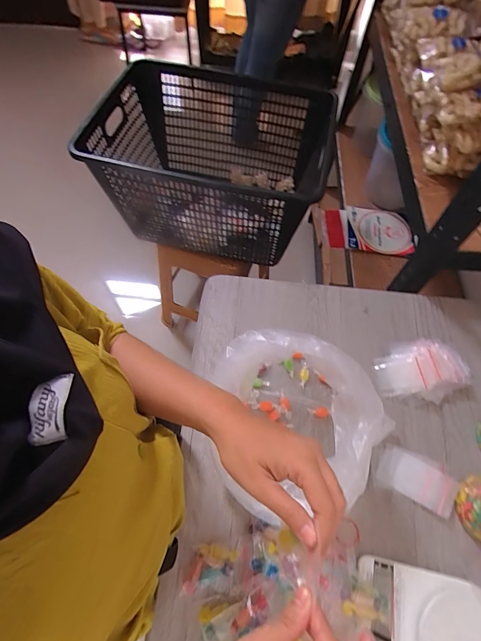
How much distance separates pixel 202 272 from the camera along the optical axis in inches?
42.53

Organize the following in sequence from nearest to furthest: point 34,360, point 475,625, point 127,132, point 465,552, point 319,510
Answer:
point 34,360, point 319,510, point 475,625, point 465,552, point 127,132

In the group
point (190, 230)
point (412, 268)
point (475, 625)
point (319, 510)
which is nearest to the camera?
point (319, 510)

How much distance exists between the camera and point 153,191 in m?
0.797

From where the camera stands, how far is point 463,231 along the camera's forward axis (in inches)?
21.44

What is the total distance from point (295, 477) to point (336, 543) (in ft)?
0.944

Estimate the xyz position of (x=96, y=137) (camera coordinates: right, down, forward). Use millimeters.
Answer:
(-348, -442, 838)

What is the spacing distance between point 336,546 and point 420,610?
10.9cm

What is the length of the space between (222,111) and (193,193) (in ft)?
1.410

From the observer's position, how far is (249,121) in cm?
105.4

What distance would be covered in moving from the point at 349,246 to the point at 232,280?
0.571 m

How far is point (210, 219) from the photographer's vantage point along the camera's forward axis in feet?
2.781

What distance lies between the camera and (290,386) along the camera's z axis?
1.826 feet

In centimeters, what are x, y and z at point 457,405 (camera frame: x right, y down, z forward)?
(34.6, 13.5, 55.4)

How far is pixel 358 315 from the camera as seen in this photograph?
61.4 cm

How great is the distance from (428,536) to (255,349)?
0.339 m

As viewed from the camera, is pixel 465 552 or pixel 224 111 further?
pixel 224 111

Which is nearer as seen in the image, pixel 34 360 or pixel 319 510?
pixel 34 360

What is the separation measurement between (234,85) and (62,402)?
3.512 ft

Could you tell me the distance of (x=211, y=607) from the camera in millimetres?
413

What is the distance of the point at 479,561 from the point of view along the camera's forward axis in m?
0.446

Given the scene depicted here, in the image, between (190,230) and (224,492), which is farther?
(190,230)

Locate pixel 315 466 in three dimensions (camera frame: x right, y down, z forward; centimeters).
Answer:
(5.3, 10.3, 24.5)
